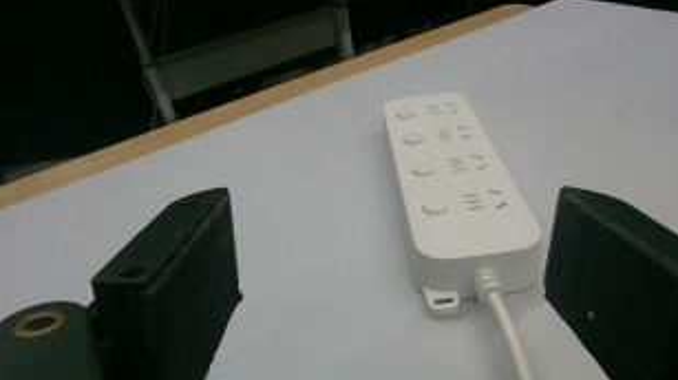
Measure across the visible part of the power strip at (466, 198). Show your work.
Real span ≈ 6.9 cm
Endpoints: (405, 210), (518, 189)
Apparent span = √((518 - 405)² + (210 - 189)²) = 115 px
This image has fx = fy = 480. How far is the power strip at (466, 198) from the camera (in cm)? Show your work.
Distance = focal length × real span / apparent span = 480 × 6.9 / 115 = 28.8 cm
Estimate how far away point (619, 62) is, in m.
0.482
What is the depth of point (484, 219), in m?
0.271
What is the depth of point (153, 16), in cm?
173.4
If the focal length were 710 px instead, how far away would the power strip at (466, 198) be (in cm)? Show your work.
Distance = focal length × real span / apparent span = 710 × 6.9 / 115 = 42.6 cm
